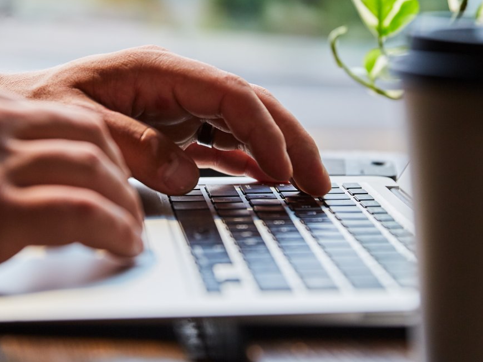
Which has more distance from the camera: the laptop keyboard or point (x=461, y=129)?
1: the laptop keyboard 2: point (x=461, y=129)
1
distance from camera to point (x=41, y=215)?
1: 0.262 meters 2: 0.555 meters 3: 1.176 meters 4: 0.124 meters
2
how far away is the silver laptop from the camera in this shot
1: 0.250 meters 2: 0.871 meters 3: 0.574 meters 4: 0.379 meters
3
